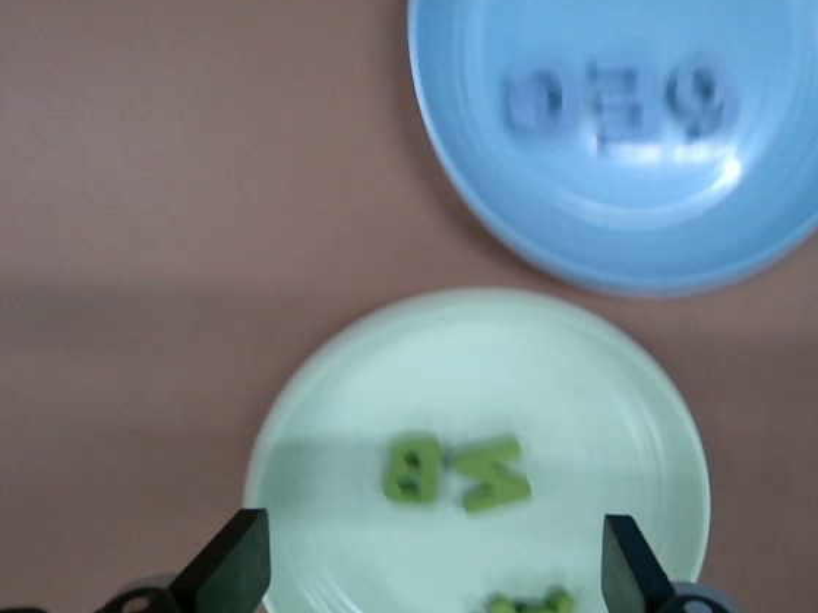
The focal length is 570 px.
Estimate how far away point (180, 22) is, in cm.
21.8
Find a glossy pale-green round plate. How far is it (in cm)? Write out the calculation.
Position in the image: (613, 394)
Edges: (248, 480), (708, 480)
Apparent size = 708 − 248 = 460 px
Actual size ≈ 18.6 cm
Distance from the camera = focal length × actual size ÷ apparent size = 570 × 18.6 ÷ 460 = 23.0 cm
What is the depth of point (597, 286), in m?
0.218
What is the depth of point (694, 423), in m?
0.249
